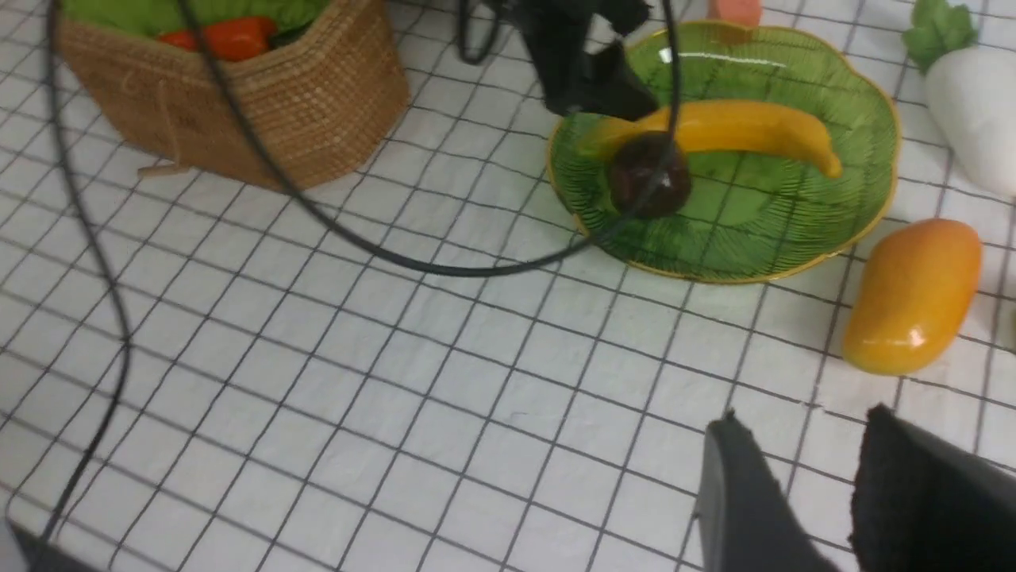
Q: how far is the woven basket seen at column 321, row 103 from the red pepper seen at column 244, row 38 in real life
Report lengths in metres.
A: ~0.109 m
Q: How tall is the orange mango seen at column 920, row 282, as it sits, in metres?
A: ~0.053 m
